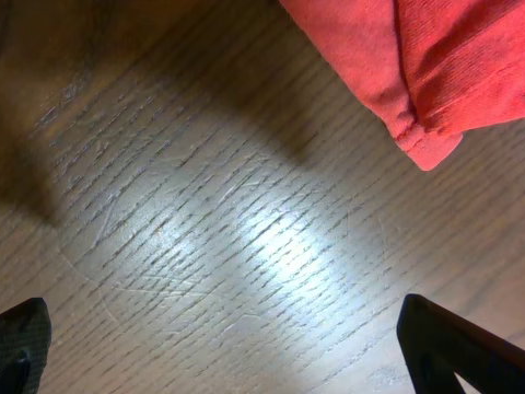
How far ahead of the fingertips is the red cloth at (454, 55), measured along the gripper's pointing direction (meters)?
To be level with the red cloth at (454, 55), the gripper must still advance 0.029 m.
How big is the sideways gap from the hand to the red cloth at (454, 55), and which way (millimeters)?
The side offset from the fingertips to the red cloth at (454, 55) works out to 62 mm right.
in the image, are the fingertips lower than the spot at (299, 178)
Yes.
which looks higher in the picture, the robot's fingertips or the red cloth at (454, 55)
The red cloth at (454, 55) is higher in the picture.
